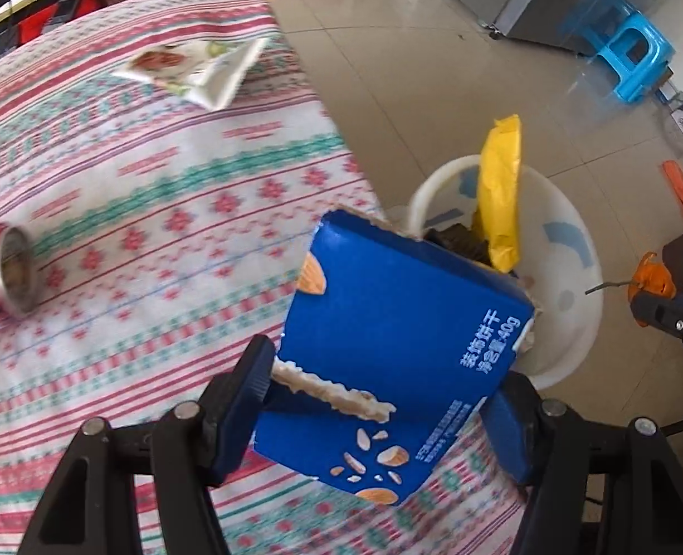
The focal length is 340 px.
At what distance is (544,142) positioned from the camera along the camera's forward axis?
0.757 m

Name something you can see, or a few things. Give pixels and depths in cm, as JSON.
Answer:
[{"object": "blue biscuit box", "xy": [400, 366], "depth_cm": 9.1}, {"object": "snack wrapper", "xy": [194, 67], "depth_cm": 19.0}, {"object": "bench", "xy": [161, 238], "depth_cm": 16.3}]

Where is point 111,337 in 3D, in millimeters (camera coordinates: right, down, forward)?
(-116, 32, 142)

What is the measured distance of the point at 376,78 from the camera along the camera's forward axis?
680 millimetres

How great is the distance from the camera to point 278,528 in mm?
129

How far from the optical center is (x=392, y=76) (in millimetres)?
696

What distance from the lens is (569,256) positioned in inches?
10.31

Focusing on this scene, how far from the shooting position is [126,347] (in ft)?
0.469

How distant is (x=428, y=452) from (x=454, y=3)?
1.448 meters

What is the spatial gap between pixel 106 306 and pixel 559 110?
1.211m

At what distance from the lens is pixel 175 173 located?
0.575ft

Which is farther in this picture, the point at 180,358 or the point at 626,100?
the point at 626,100

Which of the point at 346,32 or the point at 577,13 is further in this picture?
the point at 577,13

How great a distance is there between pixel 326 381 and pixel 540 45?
62.42 inches

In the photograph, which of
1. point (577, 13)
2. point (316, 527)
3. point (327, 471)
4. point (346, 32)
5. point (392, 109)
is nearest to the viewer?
point (327, 471)

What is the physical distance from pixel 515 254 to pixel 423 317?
176mm

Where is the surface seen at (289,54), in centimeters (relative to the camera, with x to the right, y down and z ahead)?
(-4.6, -17.9, 23.3)

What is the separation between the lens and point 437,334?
8.6 centimetres
